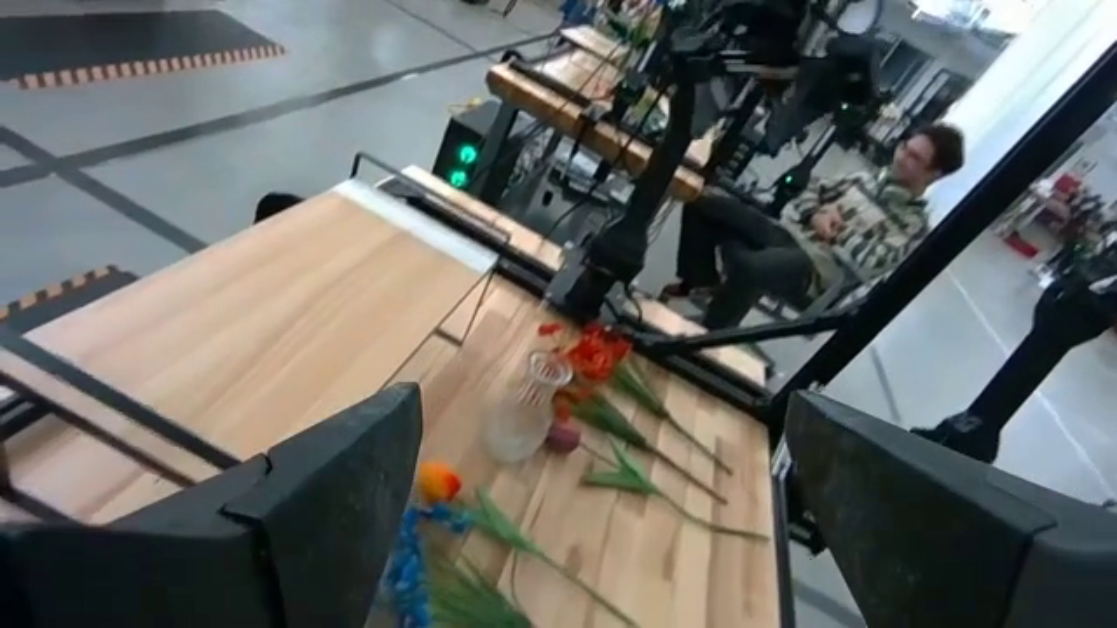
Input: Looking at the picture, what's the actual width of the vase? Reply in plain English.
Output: The vase has a width of 6 cm.
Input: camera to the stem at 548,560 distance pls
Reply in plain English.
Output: In this image, the depth of the stem at 548,560 is roughly 57 cm.
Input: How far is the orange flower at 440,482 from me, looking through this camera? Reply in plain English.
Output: From the look of it, the orange flower at 440,482 is 55 cm from the camera.
